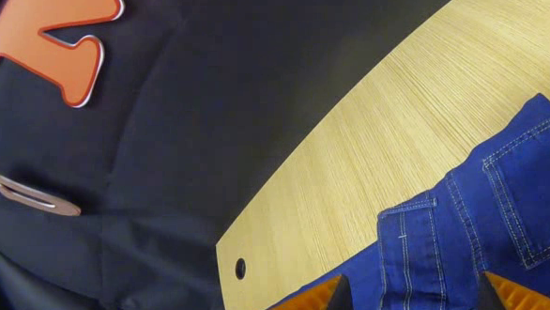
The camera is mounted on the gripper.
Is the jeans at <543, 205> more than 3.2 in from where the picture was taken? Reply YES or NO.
YES.
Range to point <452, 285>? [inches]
7.6 in.
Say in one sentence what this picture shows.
The picture shows a blue denim garment on a light wooden table next to a black backdrop, with the orange tips of a gripper at the bottom edge.
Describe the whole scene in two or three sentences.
A light wood-grain tabletop with a small dark hole near its corner runs diagonally across the view, with a blue denim garment with pale stitching lying on it. Beyond the table's edge is a large expanse of black material, with an orange, letter-like shape with a pale edge at the upper left and part of another flat shape below it. Two orange gripper tips poke in at the bottom edge.
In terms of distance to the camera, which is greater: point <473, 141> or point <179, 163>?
Point <179, 163>.
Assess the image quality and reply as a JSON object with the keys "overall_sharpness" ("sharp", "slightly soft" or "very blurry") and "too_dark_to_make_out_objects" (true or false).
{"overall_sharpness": "slightly soft", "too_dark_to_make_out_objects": false}
